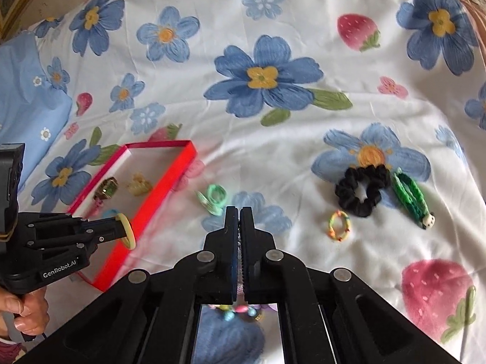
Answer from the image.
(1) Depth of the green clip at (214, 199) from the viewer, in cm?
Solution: Roughly 28.9 cm.
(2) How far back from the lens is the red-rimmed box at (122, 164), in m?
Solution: It's about 0.456 m away.
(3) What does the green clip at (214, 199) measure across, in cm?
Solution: Probably around 3.4 cm.
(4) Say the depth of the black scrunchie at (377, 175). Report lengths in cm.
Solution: It's roughly 22.2 cm from the lens.
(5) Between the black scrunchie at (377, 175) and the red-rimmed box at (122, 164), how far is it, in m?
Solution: Approximately 0.483 m.
